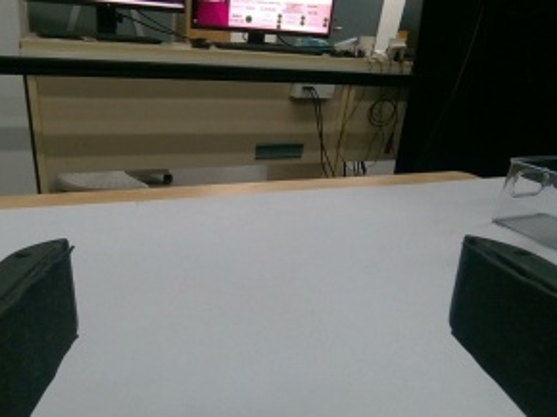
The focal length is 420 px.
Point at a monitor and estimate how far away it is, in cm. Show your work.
Location: (267, 24)
Opposite edges: (191, 22), (331, 22)
Apparent span = 331 − 191 = 140 px
True span ≈ 61.2 cm
Depth = focal length × true span / apparent span = 420 × 61.2 / 140 = 183.6 cm
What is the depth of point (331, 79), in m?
1.261
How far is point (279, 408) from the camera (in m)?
0.215
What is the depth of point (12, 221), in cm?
39.5
